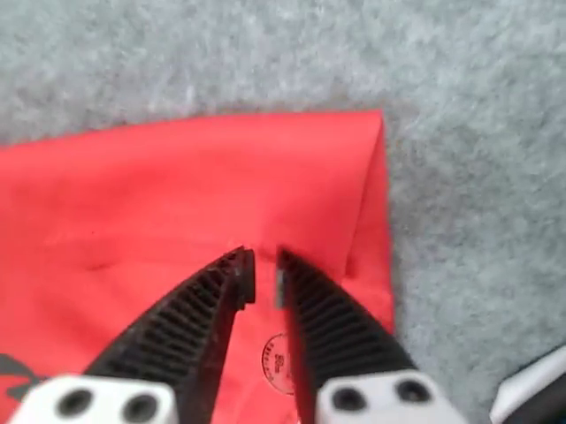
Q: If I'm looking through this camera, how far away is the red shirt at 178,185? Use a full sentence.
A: From the look of it, the red shirt at 178,185 is 12.7 cm from the camera.
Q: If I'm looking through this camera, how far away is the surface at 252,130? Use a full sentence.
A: From the look of it, the surface at 252,130 is 12.0 cm from the camera.
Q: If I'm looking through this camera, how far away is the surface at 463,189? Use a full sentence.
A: From the look of it, the surface at 463,189 is 13.0 cm from the camera.
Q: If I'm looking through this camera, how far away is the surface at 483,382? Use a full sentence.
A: From the look of it, the surface at 483,382 is 17.6 cm from the camera.
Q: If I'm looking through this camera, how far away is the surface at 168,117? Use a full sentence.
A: From the look of it, the surface at 168,117 is 12.2 cm from the camera.
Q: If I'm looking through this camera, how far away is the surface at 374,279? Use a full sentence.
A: From the look of it, the surface at 374,279 is 14.2 cm from the camera.
